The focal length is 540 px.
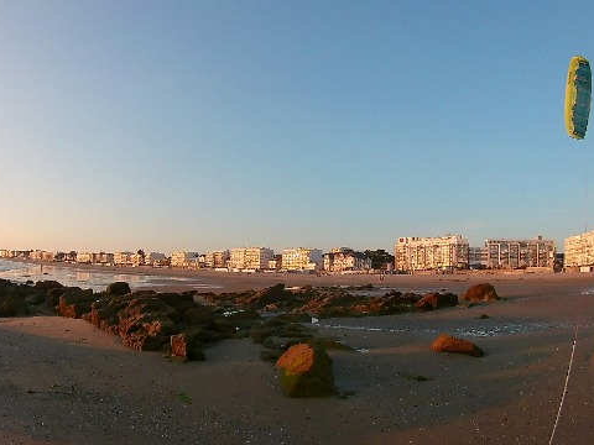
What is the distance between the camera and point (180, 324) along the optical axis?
53.5ft

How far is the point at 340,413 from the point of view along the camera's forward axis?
8632 millimetres

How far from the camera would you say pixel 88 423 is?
27.3 feet

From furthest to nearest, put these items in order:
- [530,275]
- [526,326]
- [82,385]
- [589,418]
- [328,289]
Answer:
[530,275]
[328,289]
[526,326]
[82,385]
[589,418]

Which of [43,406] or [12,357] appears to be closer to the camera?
[43,406]

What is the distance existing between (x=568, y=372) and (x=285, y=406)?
16.2ft

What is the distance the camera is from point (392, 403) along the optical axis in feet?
29.6

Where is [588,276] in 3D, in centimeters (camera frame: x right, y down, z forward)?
(2811, 520, 5120)

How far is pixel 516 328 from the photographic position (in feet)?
56.8

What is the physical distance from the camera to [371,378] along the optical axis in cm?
1068

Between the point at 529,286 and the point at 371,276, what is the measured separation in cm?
3798

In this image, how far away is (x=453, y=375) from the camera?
10696 mm

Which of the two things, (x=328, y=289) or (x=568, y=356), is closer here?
(x=568, y=356)

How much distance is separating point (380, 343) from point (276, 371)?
4.54 m

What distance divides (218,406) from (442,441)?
12.9 feet

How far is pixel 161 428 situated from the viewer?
8.16 metres

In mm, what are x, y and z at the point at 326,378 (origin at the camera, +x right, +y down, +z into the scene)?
(529, 2838, 9739)

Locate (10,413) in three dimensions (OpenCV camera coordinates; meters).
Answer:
(-4.58, 3.06, 8.73)

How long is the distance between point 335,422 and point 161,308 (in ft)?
34.0

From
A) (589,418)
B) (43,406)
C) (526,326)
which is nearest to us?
(589,418)

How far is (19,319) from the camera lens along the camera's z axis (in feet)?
70.4

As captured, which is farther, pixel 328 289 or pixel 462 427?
pixel 328 289

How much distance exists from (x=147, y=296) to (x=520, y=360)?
13.4 meters
